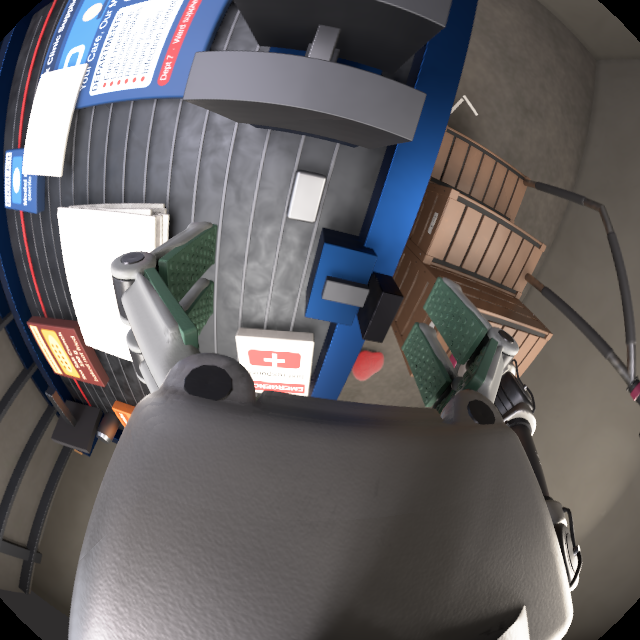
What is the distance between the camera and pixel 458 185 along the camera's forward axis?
783 mm

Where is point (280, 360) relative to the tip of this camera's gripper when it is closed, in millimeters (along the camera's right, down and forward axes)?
(-106, 121, 538)

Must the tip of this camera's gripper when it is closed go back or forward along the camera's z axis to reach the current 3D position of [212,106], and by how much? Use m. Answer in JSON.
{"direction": "forward", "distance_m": 0.072}

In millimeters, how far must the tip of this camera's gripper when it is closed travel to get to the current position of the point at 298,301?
486

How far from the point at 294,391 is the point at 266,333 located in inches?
8.45

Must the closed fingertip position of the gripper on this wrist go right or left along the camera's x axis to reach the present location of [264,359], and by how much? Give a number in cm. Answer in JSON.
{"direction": "left", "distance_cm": 14.9}

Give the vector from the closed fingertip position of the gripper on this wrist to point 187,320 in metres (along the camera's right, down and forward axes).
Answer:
(-0.030, 0.014, -0.078)

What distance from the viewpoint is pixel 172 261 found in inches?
2.83

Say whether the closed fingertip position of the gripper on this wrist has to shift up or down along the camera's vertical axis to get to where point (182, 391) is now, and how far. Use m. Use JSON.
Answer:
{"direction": "down", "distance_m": 0.025}

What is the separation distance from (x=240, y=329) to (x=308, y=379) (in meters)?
0.236

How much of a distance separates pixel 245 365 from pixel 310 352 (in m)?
0.188

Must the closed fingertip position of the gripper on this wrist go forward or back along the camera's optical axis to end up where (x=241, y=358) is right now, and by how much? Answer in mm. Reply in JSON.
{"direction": "forward", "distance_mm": 533}

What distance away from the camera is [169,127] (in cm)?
36.2

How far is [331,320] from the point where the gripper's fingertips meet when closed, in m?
0.391

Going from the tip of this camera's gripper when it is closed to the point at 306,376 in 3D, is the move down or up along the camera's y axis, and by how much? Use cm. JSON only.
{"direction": "down", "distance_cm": 17.2}

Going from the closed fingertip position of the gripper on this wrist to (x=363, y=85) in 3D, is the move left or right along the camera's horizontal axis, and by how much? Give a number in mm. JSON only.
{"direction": "right", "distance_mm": 40}

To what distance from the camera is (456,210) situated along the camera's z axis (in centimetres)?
63.3

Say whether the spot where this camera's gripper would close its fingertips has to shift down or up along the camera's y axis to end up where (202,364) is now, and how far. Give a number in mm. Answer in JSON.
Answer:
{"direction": "down", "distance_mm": 21}

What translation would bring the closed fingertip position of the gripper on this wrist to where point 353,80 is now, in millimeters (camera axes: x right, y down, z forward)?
(30, -213, 36)

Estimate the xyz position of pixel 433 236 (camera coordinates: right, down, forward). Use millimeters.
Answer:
(341, -251, 688)
